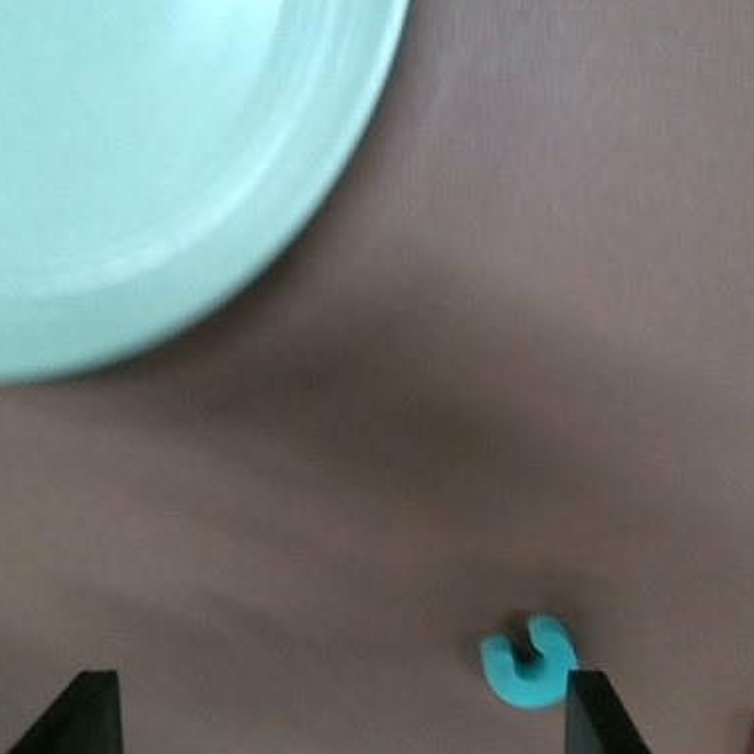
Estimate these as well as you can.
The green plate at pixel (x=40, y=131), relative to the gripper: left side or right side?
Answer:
left
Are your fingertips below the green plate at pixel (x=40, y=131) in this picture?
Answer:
yes
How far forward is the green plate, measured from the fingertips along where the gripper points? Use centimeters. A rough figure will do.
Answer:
2
